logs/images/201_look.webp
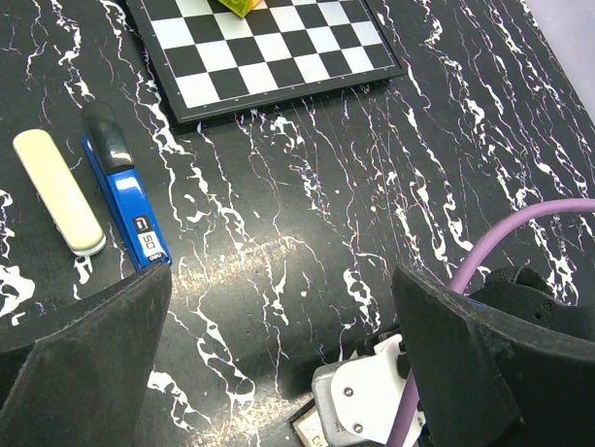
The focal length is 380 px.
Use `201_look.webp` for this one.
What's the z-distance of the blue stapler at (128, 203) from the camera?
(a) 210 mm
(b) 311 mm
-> b
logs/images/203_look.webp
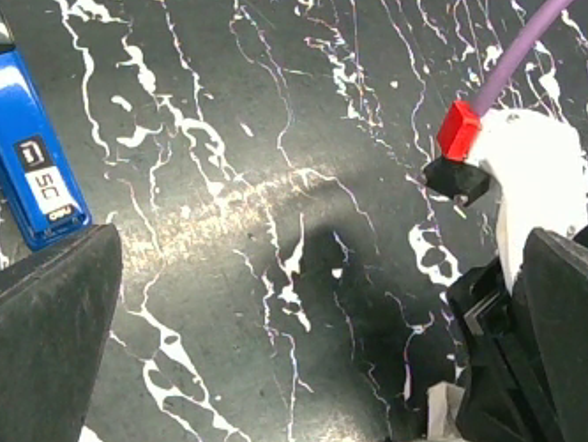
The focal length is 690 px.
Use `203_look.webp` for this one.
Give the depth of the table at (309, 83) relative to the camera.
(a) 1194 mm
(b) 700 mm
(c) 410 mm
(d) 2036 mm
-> c
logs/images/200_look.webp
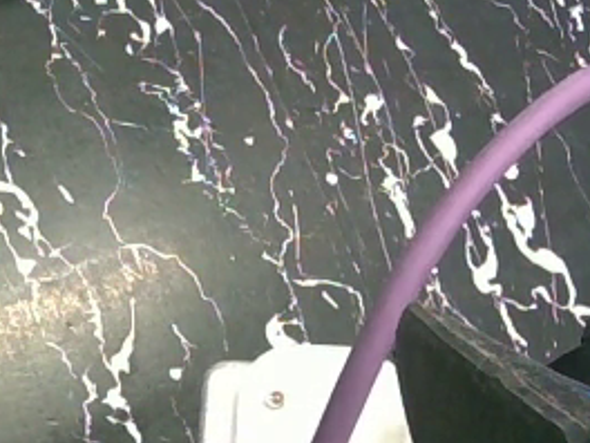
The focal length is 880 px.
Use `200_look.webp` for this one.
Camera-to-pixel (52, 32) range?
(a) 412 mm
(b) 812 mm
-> a
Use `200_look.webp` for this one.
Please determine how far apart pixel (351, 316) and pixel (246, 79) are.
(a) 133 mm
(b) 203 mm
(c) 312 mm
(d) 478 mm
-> a
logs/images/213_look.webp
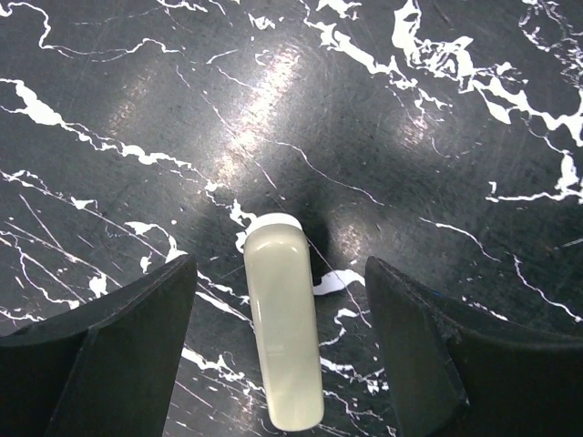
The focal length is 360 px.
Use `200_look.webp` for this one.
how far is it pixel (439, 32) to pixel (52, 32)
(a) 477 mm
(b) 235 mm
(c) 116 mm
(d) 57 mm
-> b
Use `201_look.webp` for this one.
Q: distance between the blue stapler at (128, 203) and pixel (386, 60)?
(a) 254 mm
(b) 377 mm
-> b
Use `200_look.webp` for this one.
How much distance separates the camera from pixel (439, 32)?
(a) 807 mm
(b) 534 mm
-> b
